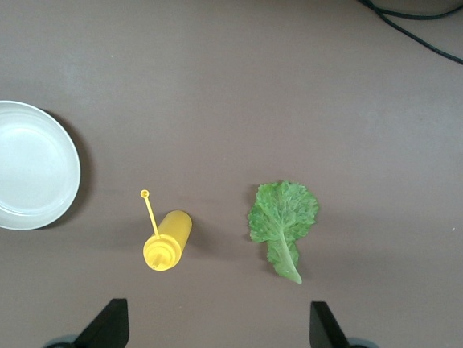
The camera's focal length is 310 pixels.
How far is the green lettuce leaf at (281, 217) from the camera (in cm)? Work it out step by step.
Physical size ≈ 14.0 cm
Opposite edges: (271, 262), (290, 182)
Apparent size = √((290 - 271)² + (262 - 182)²) = 82 px
Distance = focal length · physical size / apparent size = 310 · 14.0 / 82 = 52.9 cm
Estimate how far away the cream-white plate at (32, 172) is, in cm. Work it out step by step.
Physical size ≈ 19.3 cm
Opposite edges: (31, 105), (31, 228)
Apparent size = 228 - 105 = 123 px
Distance = focal length · physical size / apparent size = 310 · 19.3 / 123 = 48.6 cm
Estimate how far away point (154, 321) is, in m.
0.558
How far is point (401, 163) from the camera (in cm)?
53.0
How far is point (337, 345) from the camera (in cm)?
11.3
